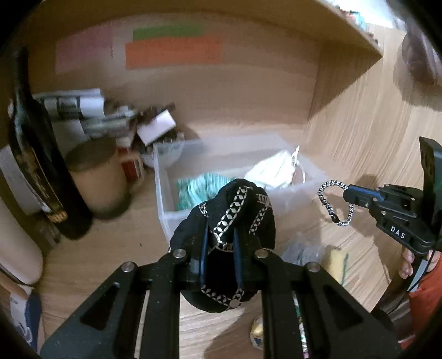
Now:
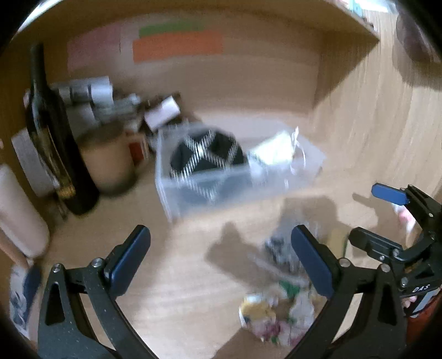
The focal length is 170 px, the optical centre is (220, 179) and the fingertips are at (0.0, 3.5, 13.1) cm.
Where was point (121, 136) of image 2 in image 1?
[114, 155]
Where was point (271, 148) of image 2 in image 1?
[273, 169]
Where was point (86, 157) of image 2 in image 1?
[77, 179]
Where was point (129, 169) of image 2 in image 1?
[123, 191]
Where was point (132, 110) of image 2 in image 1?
[124, 124]
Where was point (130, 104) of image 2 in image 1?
[122, 117]
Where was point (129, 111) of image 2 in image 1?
[121, 125]
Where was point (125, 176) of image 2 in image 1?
[119, 198]
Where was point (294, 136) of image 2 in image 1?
[294, 155]
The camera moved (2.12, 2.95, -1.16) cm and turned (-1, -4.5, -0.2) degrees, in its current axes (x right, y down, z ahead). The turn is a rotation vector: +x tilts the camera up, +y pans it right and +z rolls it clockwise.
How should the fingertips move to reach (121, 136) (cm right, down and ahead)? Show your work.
In image 1: (114, 155)
Lens distortion: too large to triangulate
Depth ≈ 22.7 cm
Right of the camera ≈ -15.3 cm
Down from the camera ≈ -6.8 cm
Offset = (right, down, depth) - fingertips = (-15.3, -6.8, 22.7) - (0.0, 3.5, 13.1) = (-15.3, -10.3, 9.6) cm
Between the fingers? no
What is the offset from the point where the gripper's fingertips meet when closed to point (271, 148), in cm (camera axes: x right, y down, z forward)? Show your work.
In image 1: (273, 169)
Lens distortion: small
Corrected for the turn = (273, 169) rotated by (1, 4.5, 0.2) degrees = (288, 166)
Parallax in y = 166 - 148 = 18 px
Pixels from centre = 166 - 179 = -13 px
Depth = (focal length * move down - pixels from centre * move ahead) / parallax = (170 * 2.95 - (-13) * (-1.16)) / 18 = (501.5 - 15.08) / 18 = 486.42 / 18 = 27.0 cm
Right of the camera ≈ 8.6 cm
Down from the camera ≈ -5.1 cm
Offset = (right, down, depth) - fingertips = (8.6, -5.1, 27.0) - (0.0, 3.5, 13.1) = (8.6, -8.6, 13.9) cm
Between the fingers? no
